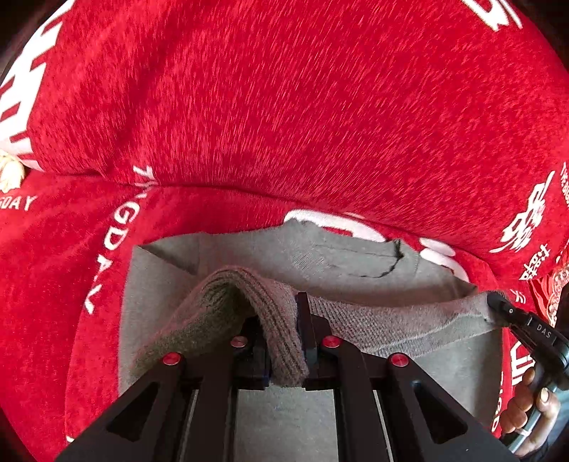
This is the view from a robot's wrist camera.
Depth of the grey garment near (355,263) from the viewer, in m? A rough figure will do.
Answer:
0.22 metres
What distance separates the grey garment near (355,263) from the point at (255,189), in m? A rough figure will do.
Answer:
0.13 metres
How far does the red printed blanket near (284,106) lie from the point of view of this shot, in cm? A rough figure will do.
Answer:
14 centimetres
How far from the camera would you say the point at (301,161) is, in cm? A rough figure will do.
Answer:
17 centimetres
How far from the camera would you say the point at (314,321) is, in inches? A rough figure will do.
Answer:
4 inches
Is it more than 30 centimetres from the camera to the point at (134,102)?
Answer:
No
